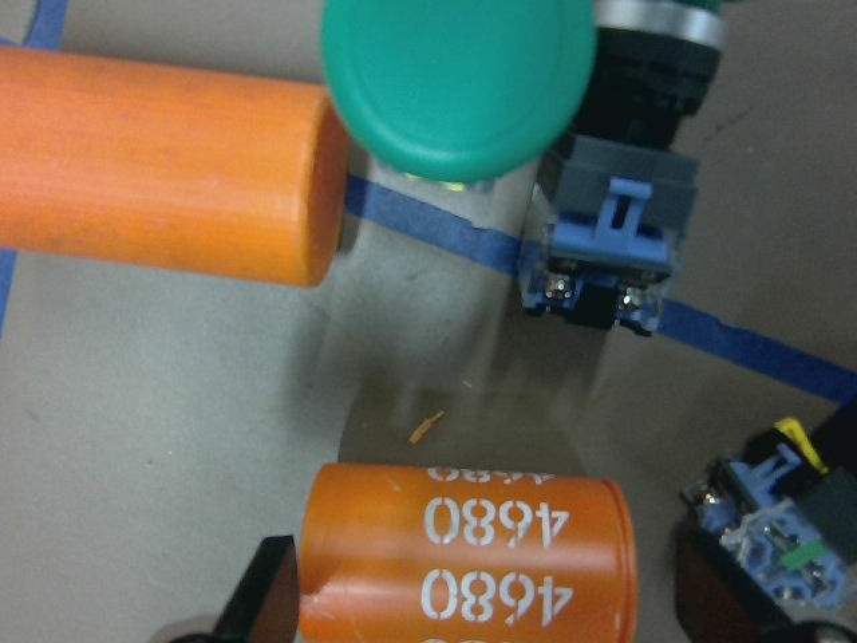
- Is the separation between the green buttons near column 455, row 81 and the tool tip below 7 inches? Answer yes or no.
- Yes
